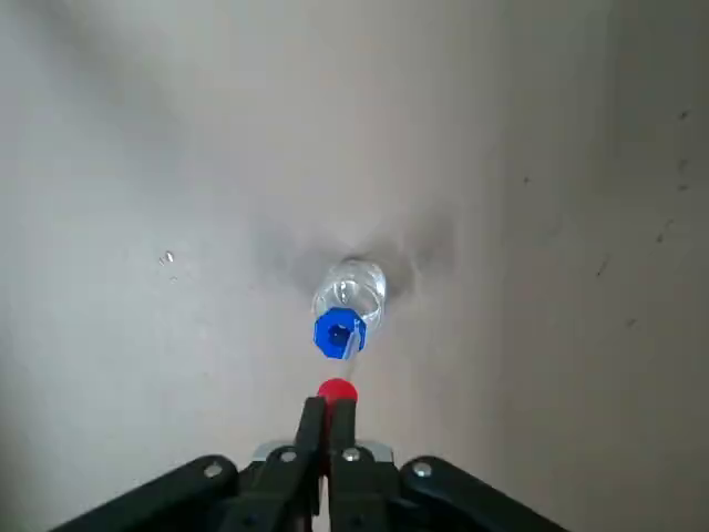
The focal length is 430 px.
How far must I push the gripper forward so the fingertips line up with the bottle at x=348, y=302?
~15.0 centimetres

